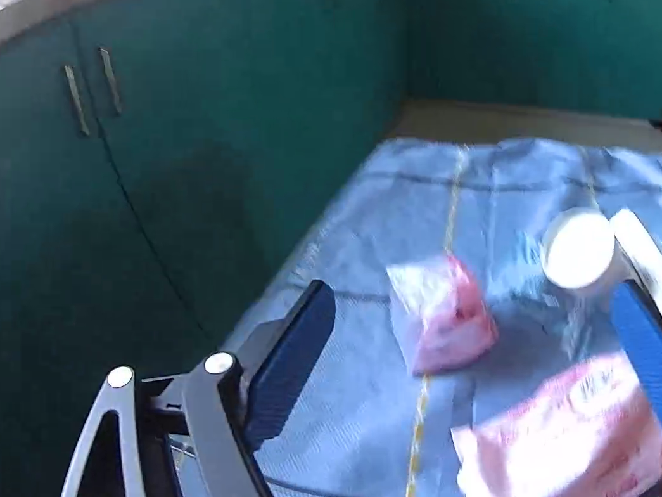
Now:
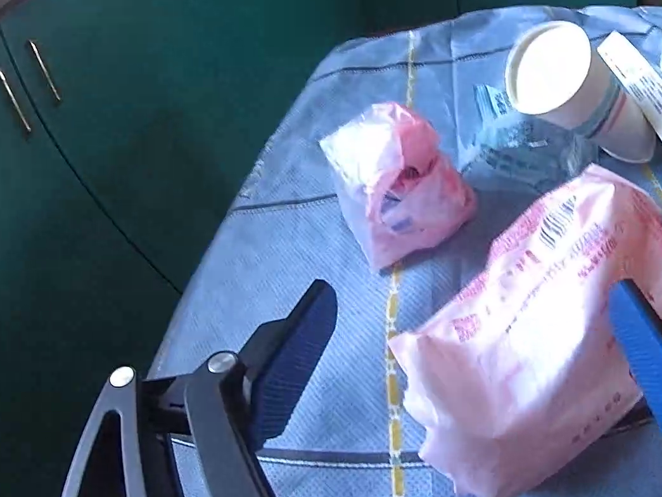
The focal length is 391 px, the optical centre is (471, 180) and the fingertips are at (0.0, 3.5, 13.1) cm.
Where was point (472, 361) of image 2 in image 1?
[507, 460]
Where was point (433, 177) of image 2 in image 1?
[474, 320]
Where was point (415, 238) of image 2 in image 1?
[447, 357]
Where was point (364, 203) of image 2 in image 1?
[420, 333]
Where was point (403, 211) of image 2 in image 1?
[446, 340]
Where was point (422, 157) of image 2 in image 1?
[469, 308]
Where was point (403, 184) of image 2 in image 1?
[452, 323]
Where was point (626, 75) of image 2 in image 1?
[633, 250]
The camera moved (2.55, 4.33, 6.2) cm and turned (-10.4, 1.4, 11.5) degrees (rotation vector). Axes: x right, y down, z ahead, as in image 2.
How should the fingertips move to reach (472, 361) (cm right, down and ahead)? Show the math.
In image 1: (507, 460)
Lens distortion: too large to triangulate
Estimated depth ≈ 11.4 cm
Right of the camera ≈ 0.0 cm
Down from the camera ≈ 5.7 cm
From the fingertips = (right, down, depth) - fingertips = (0.0, 5.7, 11.4) - (0.0, 3.5, 13.1) = (0.0, 2.2, -1.7) cm
Would the fingertips close on that exact spot? maybe
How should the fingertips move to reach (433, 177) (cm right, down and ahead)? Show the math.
In image 1: (474, 320)
Lens distortion: too large to triangulate
Estimated depth ≈ 17.5 cm
Right of the camera = (x - centre x) * depth / focal length = (433 - 471) * 17.5 / 391 = -1.7 cm
Down from the camera = (y - centre y) * depth / focal length = (177 - 180) * 17.5 / 391 = -0.1 cm
From the fingertips = (right, down, depth) - fingertips = (-1.7, -0.1, 17.5) - (0.0, 3.5, 13.1) = (-1.7, -3.6, 4.4) cm
Would the fingertips close on that exact spot? no
